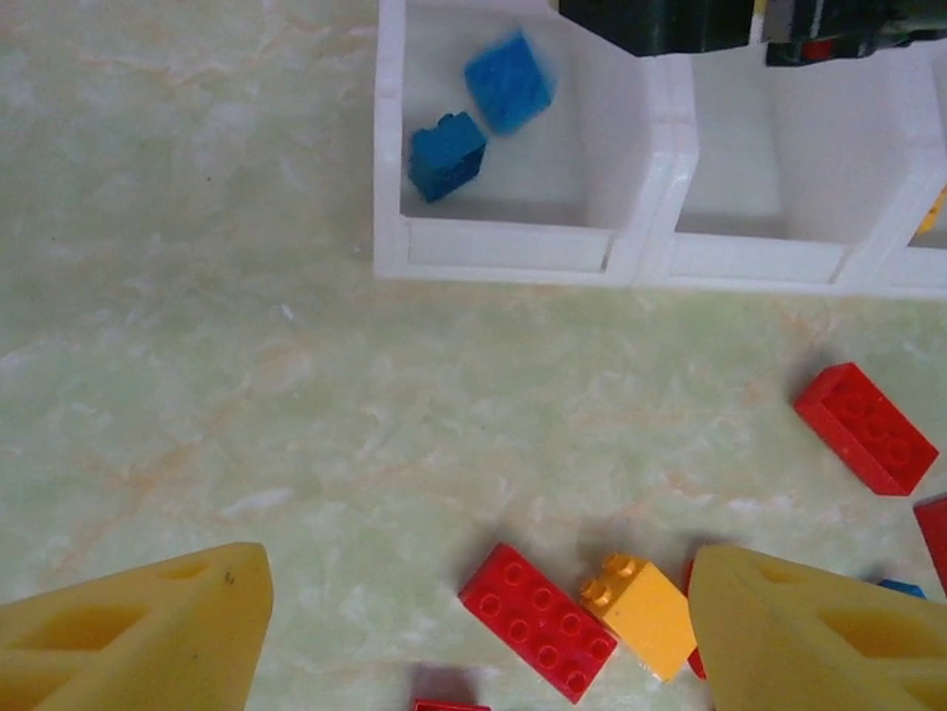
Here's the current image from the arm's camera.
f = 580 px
If a vertical line is drawn on the image halfway between the blue lego at (449,148) and the orange-yellow lego at (632,599), is the orange-yellow lego at (632,599) to its left or right?
Right

If the blue lego at (449,148)'s image x-coordinate (increasing rightward) were mistakenly reported using the orange-yellow lego at (632,599)'s, would the value be too large or too small?
Too large

If this photo were flipped upside down, would the blue brick at (508,82) appear below the orange-yellow lego at (632,599)?
Yes

Suppose the wrist-camera picture is spun 180 degrees. Of the blue lego at (449,148) or the orange-yellow lego at (632,599), which ends up closer to the image's bottom?
The blue lego

